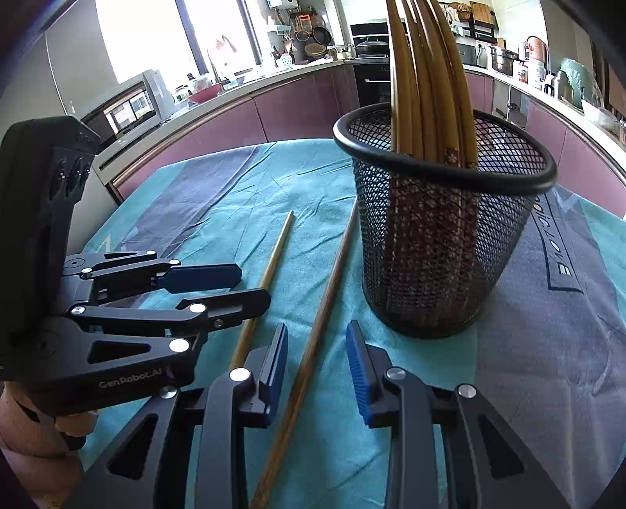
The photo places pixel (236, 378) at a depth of 7 centimeters.
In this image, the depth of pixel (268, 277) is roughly 17 centimeters.
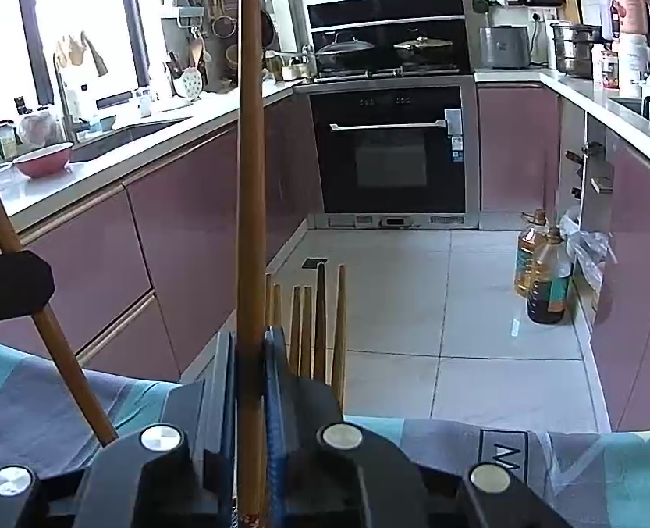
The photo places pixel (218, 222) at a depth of 169 centimeters.
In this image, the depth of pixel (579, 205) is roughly 168 centimeters.
